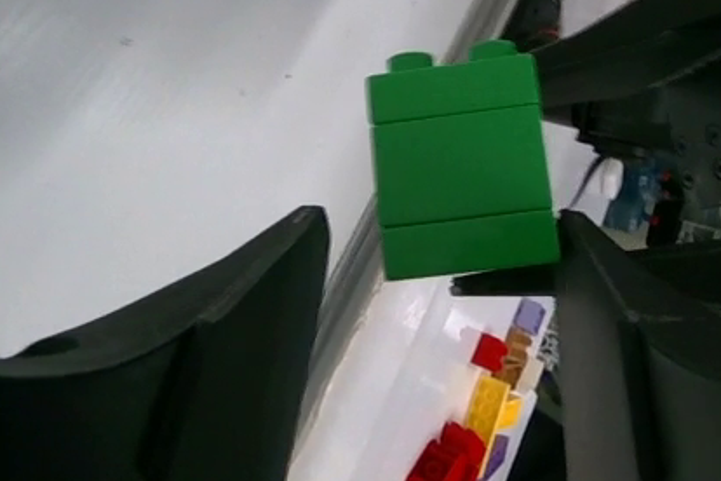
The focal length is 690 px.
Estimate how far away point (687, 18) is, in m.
0.153
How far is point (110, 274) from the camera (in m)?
0.250
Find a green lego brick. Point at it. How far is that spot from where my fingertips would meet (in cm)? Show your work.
Where the fingertips would meet: at (426, 225), depth ~ 14.9 cm
Green lego brick: at (518, 239), depth ~ 12.4 cm
Forward = object depth - fingertip depth = 12.4 - 14.9 = -2.5 cm
Right of the fingertips ~ 1.8 cm
Down from the fingertips ~ 0.0 cm
Straight-line distance = sqrt(forward**2 + right**2 + down**2) = sqrt((-2.5)**2 + 1.8**2 + 0.0**2) = 3.1 cm
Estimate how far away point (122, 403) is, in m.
0.066
